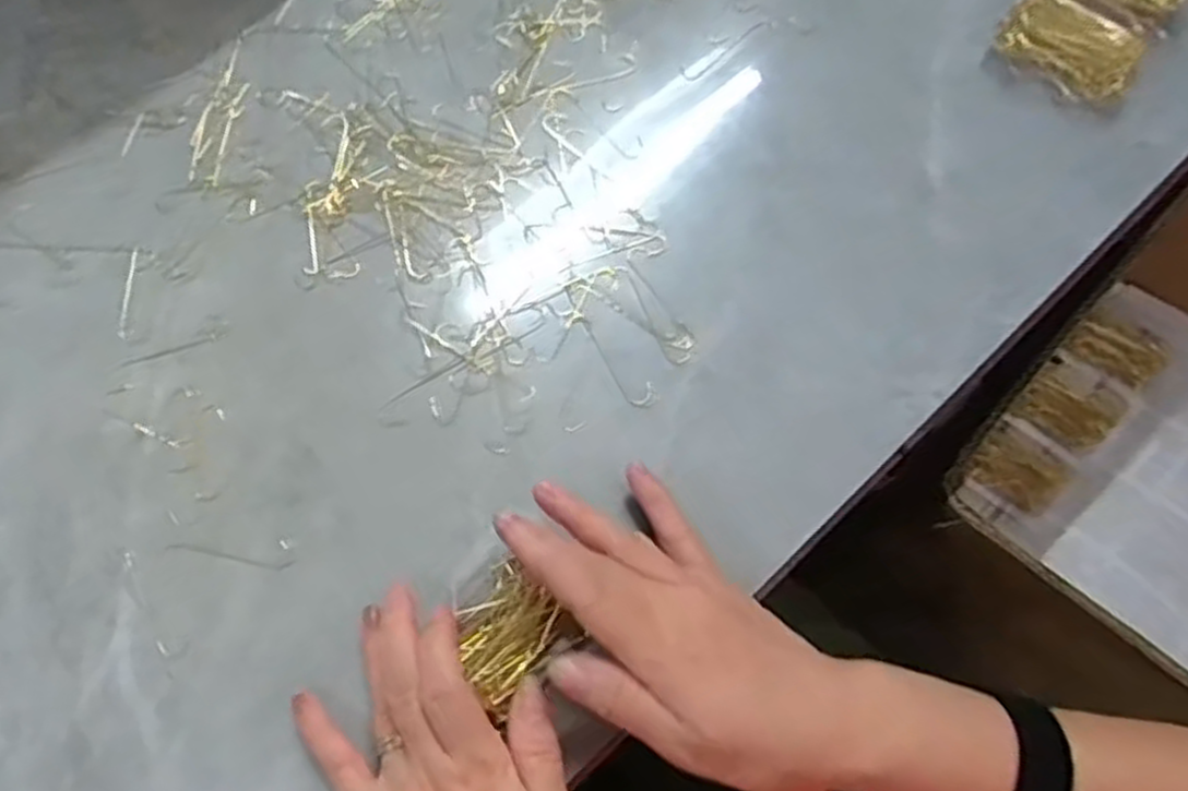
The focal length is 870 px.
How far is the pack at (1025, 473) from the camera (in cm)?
65.3
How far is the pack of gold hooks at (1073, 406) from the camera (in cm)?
66.8
